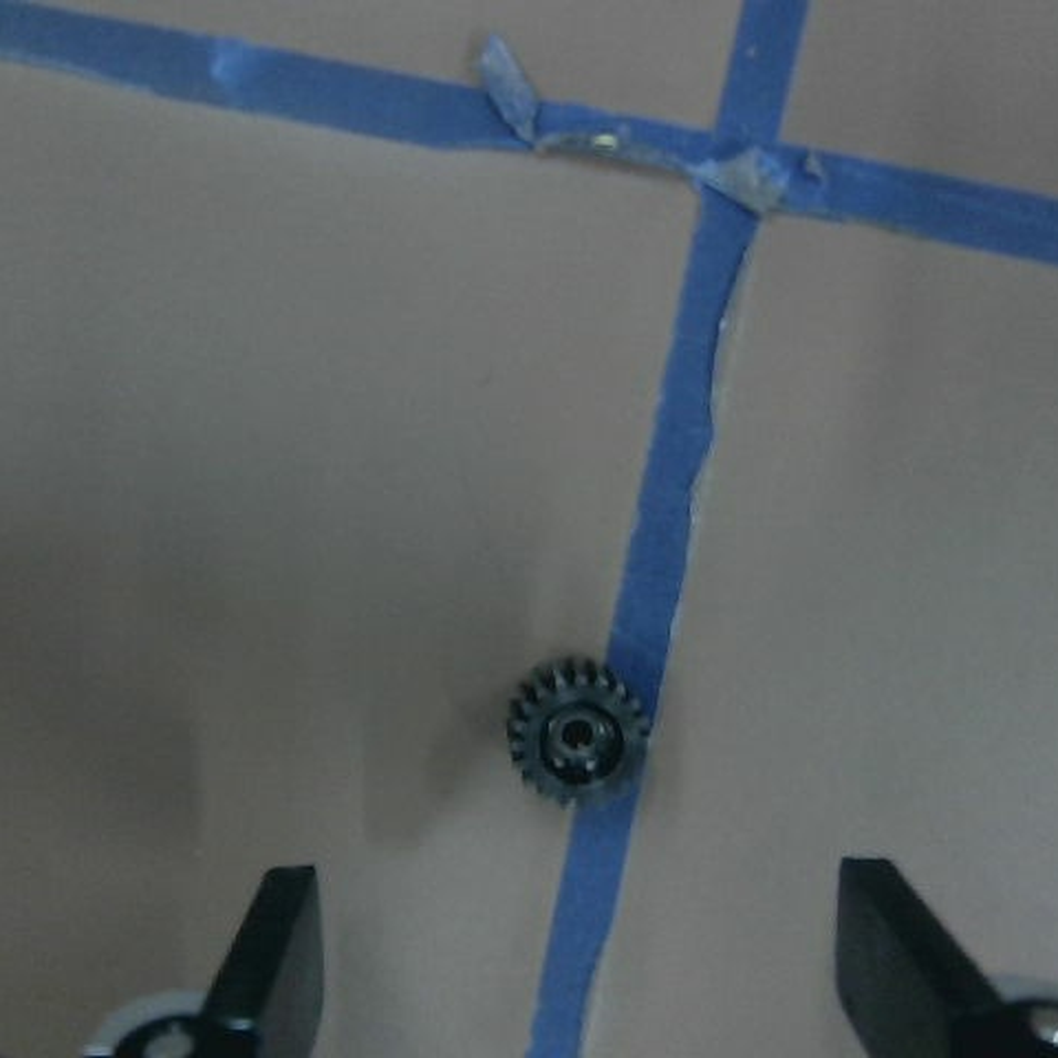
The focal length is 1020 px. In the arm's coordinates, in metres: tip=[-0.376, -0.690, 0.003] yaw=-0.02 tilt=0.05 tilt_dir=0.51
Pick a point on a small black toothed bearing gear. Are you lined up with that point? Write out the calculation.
Small black toothed bearing gear: pixel (580, 728)
Spot straight below the gripper: (565, 861)
Gap right in the image ≈ 0.003 m
Gap up in the image ≈ 0.024 m
Image right, in the arm's axes = (cos(yaw), sin(yaw)) = (cos(-0.02), sin(-0.02)) = (1.000, -0.020)
Image up, in the arm's axes = (-sin(yaw), cos(yaw)) = (0.020, 1.000)
Move = gap right · image right + gap up · image up = 0.003 · (1.000, -0.020) + 0.024 · (0.020, 1.000) = (0.003, 0.024) m
Target = tip + move = (-0.376, -0.690) + (0.003, 0.024) = (-0.373, -0.666) m
Length of the move = √(0.003² + 0.024²) = 0.024 m
Lined up (within 0.02 m)? 0.024 ≥ 0.02, so no
